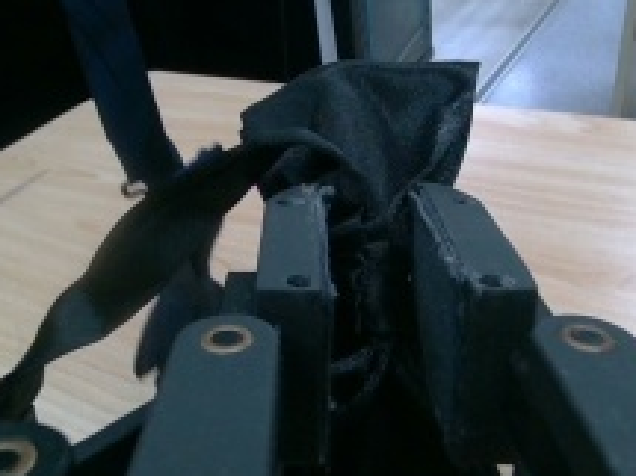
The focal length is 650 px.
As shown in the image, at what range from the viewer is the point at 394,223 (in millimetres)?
105

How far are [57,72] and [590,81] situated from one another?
5.134 ft

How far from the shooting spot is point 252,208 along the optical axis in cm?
43.2

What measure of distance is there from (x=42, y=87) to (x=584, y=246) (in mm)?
1247

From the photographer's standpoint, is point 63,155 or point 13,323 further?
point 63,155

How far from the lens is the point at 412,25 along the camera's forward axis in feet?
6.331

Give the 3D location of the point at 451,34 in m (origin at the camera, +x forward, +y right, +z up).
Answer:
(2.515, 0.528, 0.811)

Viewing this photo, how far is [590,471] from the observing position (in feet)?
0.182

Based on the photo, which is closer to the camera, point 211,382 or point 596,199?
point 211,382

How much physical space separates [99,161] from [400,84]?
17.52 inches

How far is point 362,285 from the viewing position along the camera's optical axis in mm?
102

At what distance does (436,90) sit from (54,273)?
34.1 centimetres

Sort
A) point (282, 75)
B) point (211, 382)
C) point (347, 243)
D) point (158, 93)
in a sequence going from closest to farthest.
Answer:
point (211, 382) < point (347, 243) < point (158, 93) < point (282, 75)

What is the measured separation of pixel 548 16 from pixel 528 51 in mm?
392

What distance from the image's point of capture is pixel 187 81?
641 mm

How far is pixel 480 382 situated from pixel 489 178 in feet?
1.203

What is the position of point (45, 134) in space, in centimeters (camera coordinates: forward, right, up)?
(57.6, -24.6, 9.4)

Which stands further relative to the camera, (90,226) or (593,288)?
(90,226)

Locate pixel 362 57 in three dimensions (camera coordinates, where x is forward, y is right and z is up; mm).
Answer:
(1602, 111, 455)

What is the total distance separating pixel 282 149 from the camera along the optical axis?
11.9 cm

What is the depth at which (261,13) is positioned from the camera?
1.386 m

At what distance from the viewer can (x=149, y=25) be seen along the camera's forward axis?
4.440ft

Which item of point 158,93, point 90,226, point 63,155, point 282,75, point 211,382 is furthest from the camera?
point 282,75
